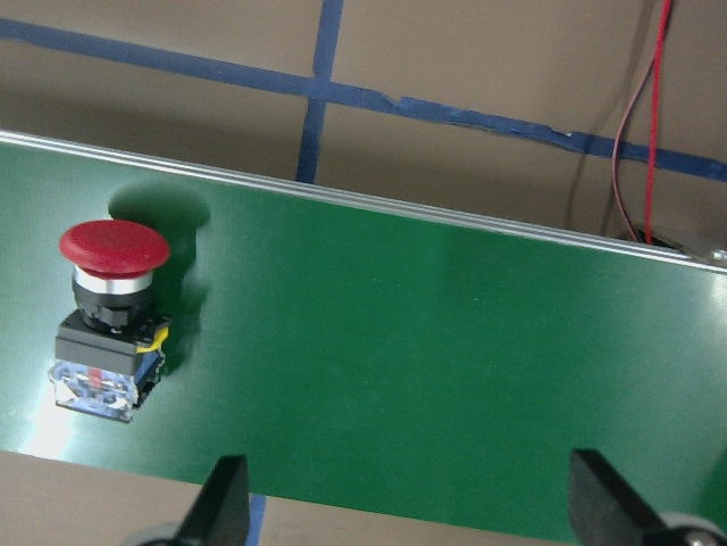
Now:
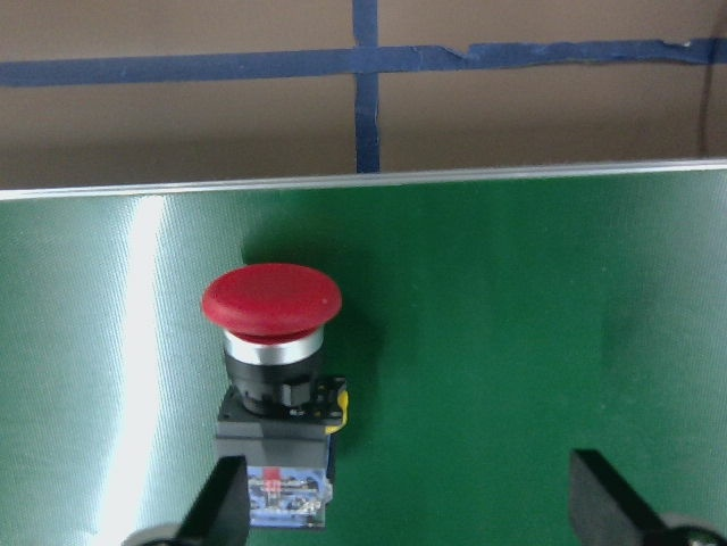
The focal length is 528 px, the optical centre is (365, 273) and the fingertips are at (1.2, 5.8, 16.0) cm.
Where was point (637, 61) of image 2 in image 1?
[529, 139]
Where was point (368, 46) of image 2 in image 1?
[323, 79]
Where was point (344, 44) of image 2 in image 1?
[304, 73]
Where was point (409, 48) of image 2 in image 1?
[354, 88]
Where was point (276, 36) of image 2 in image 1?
[251, 55]
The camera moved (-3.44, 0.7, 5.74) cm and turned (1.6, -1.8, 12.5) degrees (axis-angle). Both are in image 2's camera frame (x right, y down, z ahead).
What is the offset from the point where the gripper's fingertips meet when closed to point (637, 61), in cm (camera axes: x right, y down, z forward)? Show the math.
In image 1: (529, 139)
Lens distortion: small
With the camera's turn undone = (529, 139) rotated by (-1.6, 1.8, -12.5) degrees = (514, 119)
Shift in x = 514 - 637 = -123 px
Pixels from centre = 514 - 365 = 149 px
Depth = (focal length * move right - pixels from centre * move ahead) / shift = (528 * (-3.44) - 149 * 5.74) / (-123) = (-1816.32 - 855.26) / (-123) = -2671.58 / (-123) = 21.7 cm
Right of the camera = (x - centre x) * depth / focal length = (637 - 365) * 21.7 / 528 = 11.2 cm
Down from the camera = (y - centre y) * depth / focal length = (61 - 273) * 21.7 / 528 = -8.7 cm
Offset = (right, down, depth) - fingertips = (11.2, -8.7, 21.7) - (1.2, 5.8, 16.0) = (10.0, -14.5, 5.7) cm
Would closing now pinch that exact spot? no
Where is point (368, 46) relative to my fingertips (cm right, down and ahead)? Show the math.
In image 1: (323, 79)
Lens distortion: small
With the camera's turn undone = (323, 79) rotated by (-1.6, 1.8, -12.5) degrees = (301, 108)
Shift in x = 301 - 368 = -67 px
Pixels from centre = 301 - 365 = -64 px
Depth = (focal length * move right - pixels from centre * move ahead) / shift = (528 * (-3.44) - (-64) * 5.74) / (-67) = (-1816.32 - (-367.36)) / (-67) = -1448.96 / (-67) = 21.6 cm
Right of the camera = (x - centre x) * depth / focal length = (368 - 365) * 21.6 / 528 = 0.1 cm
Down from the camera = (y - centre y) * depth / focal length = (46 - 273) * 21.6 / 528 = -9.3 cm
Offset = (right, down, depth) - fingertips = (0.1, -9.3, 21.6) - (1.2, 5.8, 16.0) = (-1.1, -15.1, 5.6) cm
Would closing now pinch that exact spot? no
